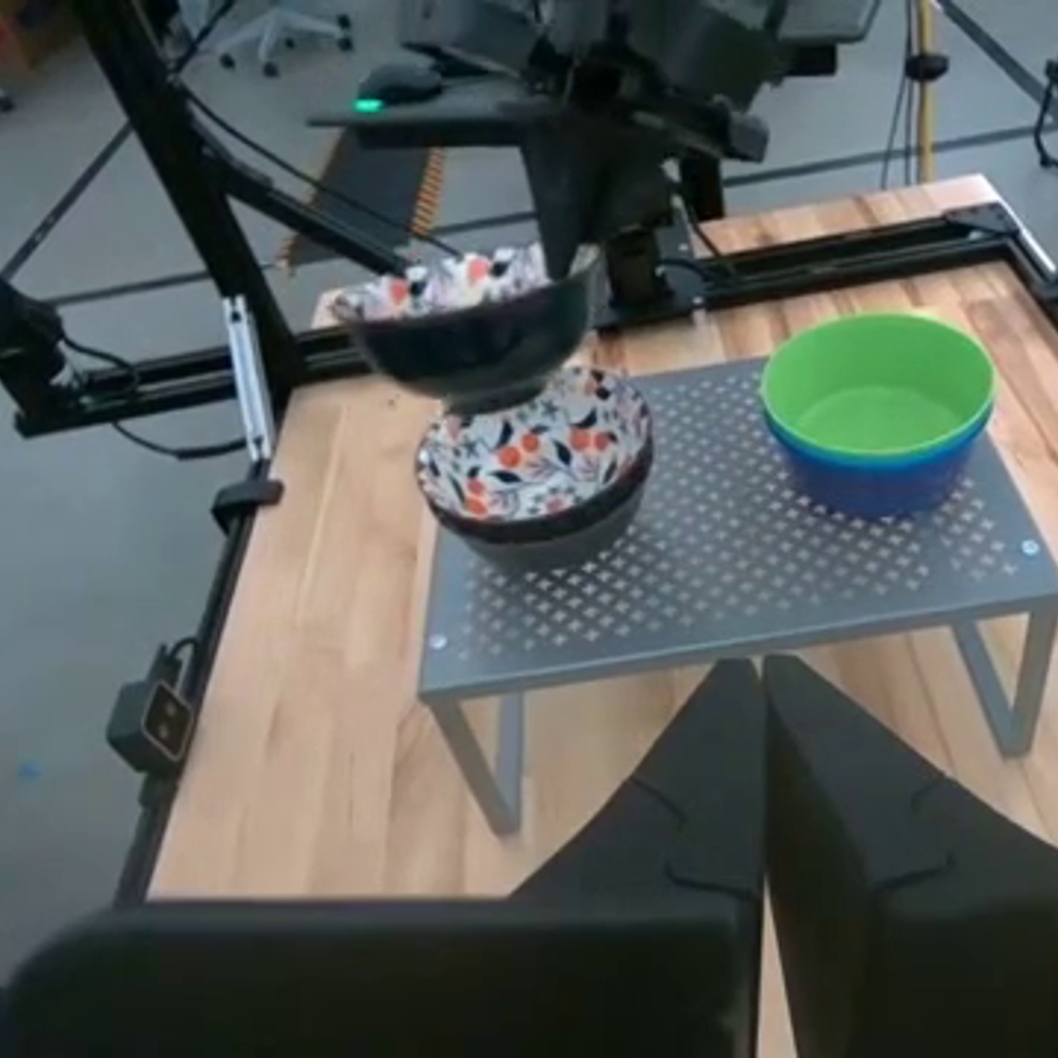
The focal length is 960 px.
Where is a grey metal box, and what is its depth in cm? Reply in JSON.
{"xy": [736, 574], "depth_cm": 49.1}
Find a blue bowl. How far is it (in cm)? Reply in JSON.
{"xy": [880, 468], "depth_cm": 46.1}
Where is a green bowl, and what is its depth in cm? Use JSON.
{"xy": [880, 395], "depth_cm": 52.3}
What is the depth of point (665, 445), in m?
0.570
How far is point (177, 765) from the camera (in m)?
0.628
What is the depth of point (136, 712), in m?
0.613
